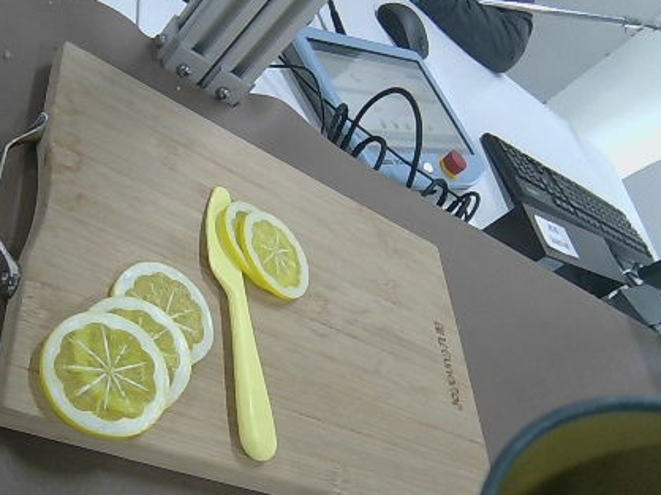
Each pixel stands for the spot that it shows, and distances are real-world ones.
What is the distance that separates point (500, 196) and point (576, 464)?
3.259ft

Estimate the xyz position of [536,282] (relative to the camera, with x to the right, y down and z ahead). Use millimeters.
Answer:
(205, 35, 754)

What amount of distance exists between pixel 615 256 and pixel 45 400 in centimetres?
112.0

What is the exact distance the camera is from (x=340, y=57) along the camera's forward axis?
0.92m

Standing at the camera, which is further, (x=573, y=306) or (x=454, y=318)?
(x=573, y=306)

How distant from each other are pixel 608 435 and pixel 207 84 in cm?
42.1

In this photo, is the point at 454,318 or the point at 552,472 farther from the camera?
the point at 454,318

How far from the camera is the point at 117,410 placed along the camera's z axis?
0.30 meters

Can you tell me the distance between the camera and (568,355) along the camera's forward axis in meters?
0.71

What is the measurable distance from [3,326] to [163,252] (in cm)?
10.0

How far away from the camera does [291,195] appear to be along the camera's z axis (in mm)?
500

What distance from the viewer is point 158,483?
32.3cm

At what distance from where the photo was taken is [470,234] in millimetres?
704

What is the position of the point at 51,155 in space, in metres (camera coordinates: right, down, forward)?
(-0.141, -0.046, 0.364)

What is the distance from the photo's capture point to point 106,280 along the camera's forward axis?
1.127 feet

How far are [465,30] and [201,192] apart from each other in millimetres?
1033

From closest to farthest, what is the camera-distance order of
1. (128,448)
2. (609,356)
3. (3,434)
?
(3,434) → (128,448) → (609,356)

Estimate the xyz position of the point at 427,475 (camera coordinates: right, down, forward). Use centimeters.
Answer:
(5.8, 13.6, 43.7)

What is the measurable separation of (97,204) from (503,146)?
0.91 meters

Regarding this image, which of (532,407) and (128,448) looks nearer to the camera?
(128,448)

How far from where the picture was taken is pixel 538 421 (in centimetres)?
13.0

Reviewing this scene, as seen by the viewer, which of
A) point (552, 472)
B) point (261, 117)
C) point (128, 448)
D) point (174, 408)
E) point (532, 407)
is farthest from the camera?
point (532, 407)

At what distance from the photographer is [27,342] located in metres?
0.29
